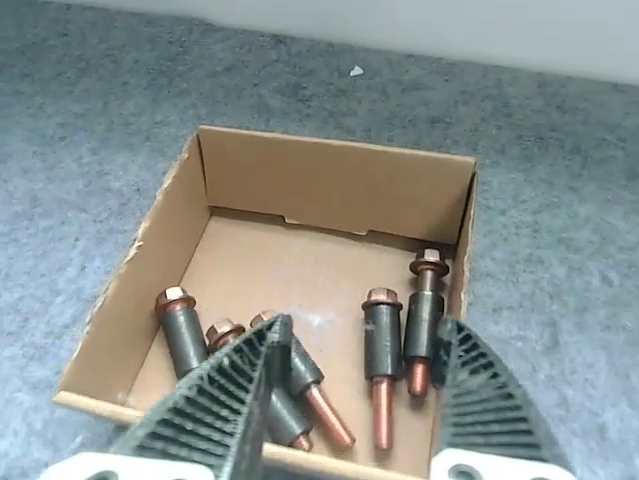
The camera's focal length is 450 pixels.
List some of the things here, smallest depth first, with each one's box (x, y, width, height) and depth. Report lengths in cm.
1. copper bolt with sleeve: [206, 318, 107, 133]; 19.3 cm
2. copper bolt with sleeve: [251, 310, 104, 139]; 20.5 cm
3. copper bolt with sleeve: [403, 249, 46, 148]; 21.8 cm
4. copper bolt with sleeve: [361, 287, 41, 163]; 21.9 cm
5. copper bolt with sleeve: [155, 286, 53, 94]; 22.5 cm
6. cardboard box: [55, 127, 421, 353]; 27.1 cm

